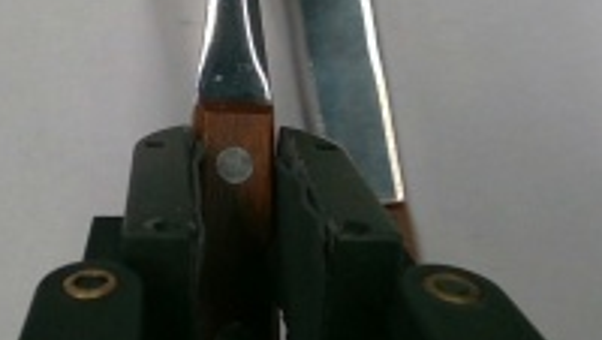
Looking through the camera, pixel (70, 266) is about 0.07 m away.
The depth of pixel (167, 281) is 0.07 m.
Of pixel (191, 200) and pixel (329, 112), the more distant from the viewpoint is pixel (329, 112).
